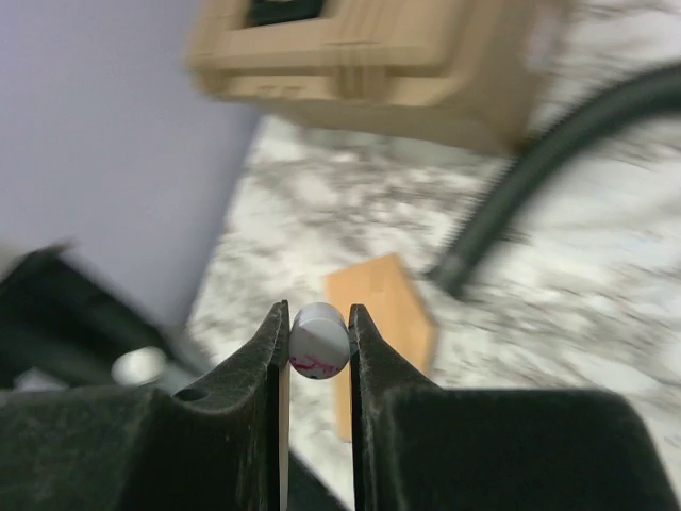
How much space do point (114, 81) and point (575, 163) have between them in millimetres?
666

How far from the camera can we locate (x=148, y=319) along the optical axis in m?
0.295

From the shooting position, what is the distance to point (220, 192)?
0.832 metres

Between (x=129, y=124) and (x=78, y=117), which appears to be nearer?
(x=78, y=117)

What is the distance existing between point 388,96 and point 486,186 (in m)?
0.190

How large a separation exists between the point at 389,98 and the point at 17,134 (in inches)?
22.41

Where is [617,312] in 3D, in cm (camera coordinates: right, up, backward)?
(24.7, -4.9, -37.3)

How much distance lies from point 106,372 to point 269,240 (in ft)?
1.558

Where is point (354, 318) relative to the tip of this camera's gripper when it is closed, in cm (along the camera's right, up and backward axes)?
(0.9, 0.1, 2.4)

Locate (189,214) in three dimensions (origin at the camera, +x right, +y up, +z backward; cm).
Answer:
(-29.8, 8.5, -80.5)

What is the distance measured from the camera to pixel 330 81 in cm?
37.7

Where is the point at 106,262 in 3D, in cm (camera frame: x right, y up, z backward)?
(-42.0, -0.7, -73.4)

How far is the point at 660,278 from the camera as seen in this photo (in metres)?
0.357

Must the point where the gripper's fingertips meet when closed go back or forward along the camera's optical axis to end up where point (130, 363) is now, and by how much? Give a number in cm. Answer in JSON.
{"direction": "forward", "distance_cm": 8.4}

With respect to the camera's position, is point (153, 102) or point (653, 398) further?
point (153, 102)

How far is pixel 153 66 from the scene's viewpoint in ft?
2.232

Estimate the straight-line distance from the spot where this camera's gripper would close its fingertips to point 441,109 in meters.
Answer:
0.239

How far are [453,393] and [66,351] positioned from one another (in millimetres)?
287

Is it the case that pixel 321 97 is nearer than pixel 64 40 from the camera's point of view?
Yes

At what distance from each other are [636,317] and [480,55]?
26.2cm

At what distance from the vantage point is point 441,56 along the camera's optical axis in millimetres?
297

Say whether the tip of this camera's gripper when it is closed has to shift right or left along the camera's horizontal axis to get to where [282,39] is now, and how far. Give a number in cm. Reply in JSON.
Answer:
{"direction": "left", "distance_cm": 5.5}

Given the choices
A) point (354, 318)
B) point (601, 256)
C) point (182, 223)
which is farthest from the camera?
point (182, 223)

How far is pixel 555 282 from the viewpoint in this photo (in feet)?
1.348

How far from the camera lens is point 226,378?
8.3 cm

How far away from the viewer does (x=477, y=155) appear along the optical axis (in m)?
0.493

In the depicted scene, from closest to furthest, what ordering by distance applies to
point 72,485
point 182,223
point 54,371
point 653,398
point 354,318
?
point 72,485, point 354,318, point 54,371, point 653,398, point 182,223
